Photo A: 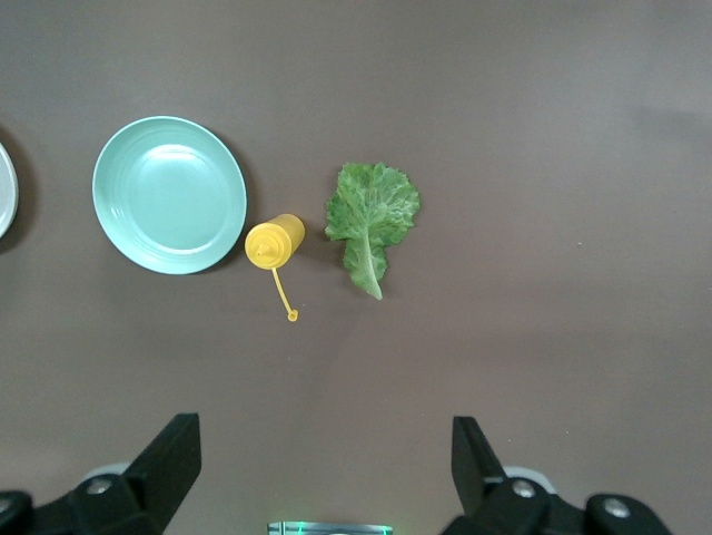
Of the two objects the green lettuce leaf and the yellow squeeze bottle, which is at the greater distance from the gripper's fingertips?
the green lettuce leaf
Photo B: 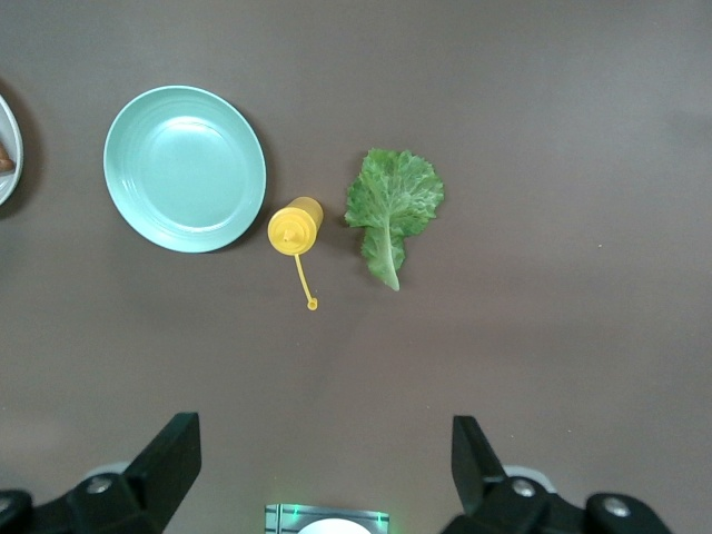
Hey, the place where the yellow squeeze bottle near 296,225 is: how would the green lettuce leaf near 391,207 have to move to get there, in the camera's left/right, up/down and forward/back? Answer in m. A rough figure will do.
0.10 metres to the left / 0.04 metres down / 0.12 metres back
